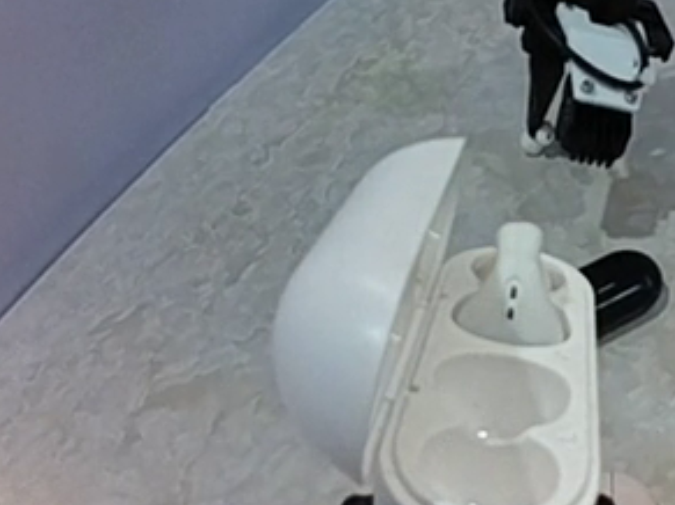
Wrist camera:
dist the spot at (351, 244) to the spot at (478, 448) (mm)	26
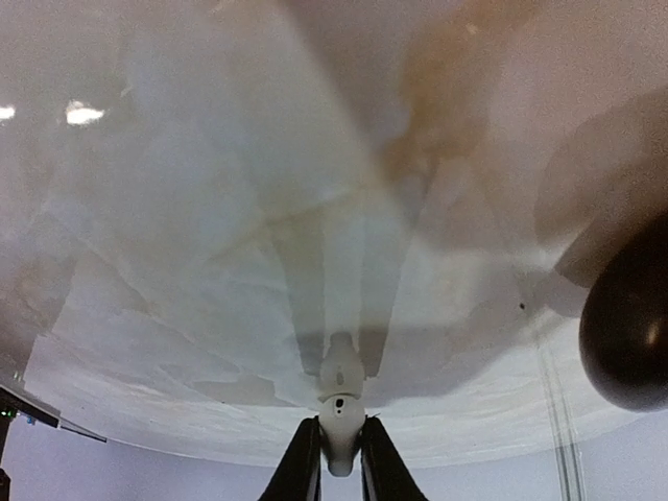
dist the spot at (479, 144) to the spot at (371, 437) (mm)	73
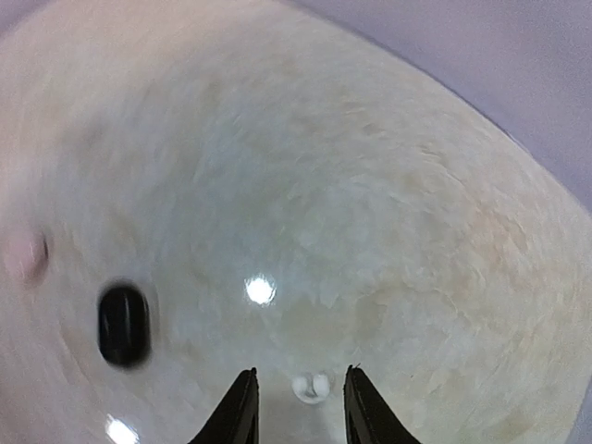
dist the spot at (37, 115) to the spot at (329, 376) (mm)	416
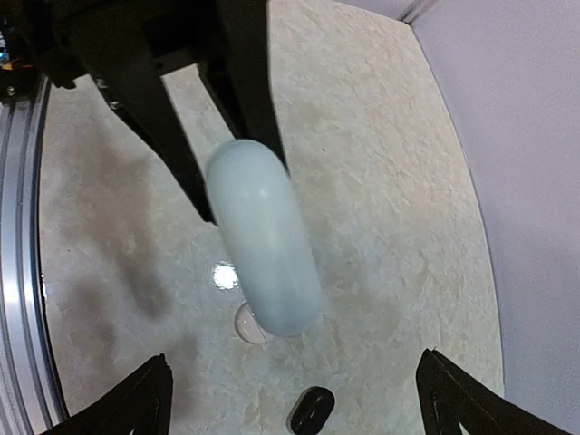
dist the spot at (130, 78) to the spot at (519, 290) (mm)	659
